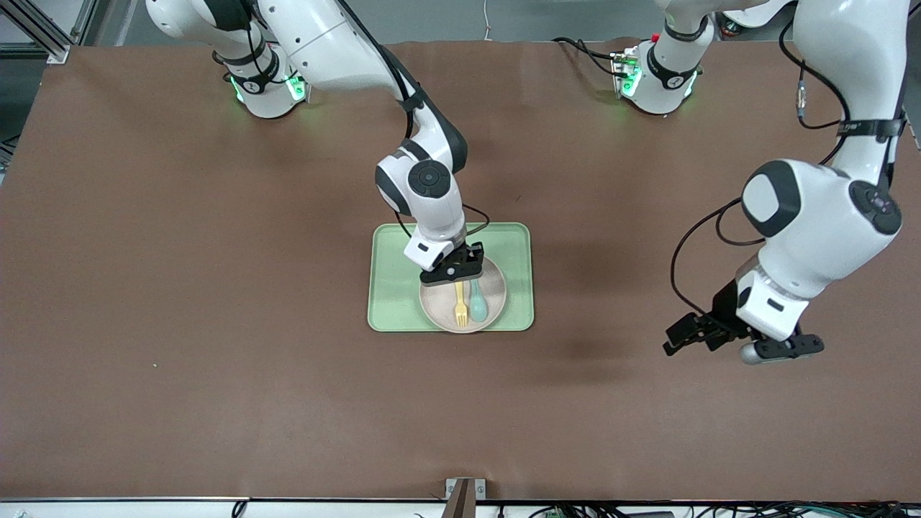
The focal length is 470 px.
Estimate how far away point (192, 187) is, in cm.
123.3
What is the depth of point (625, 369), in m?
1.046
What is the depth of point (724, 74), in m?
1.336
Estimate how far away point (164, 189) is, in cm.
123.2
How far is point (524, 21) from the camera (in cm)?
248.7
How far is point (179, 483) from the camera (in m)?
0.982
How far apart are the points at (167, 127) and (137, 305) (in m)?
0.505
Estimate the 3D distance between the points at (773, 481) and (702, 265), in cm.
47.2
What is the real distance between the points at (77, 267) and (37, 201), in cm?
24.2
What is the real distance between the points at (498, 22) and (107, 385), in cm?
232.8
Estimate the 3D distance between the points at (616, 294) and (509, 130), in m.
0.517
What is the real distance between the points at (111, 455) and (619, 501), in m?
1.059
